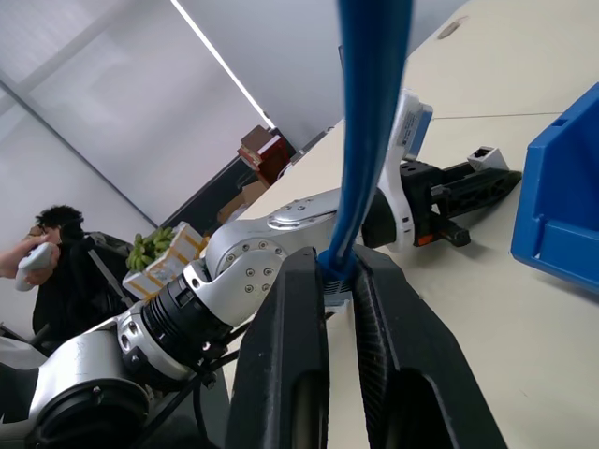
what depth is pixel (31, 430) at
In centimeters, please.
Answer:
22.2 cm
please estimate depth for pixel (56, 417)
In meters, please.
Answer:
0.219 m
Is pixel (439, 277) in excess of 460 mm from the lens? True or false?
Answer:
false
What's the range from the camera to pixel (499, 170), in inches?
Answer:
10.8 in
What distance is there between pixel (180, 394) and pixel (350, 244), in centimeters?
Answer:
26.1 cm
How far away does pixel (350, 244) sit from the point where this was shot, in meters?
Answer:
0.077 m
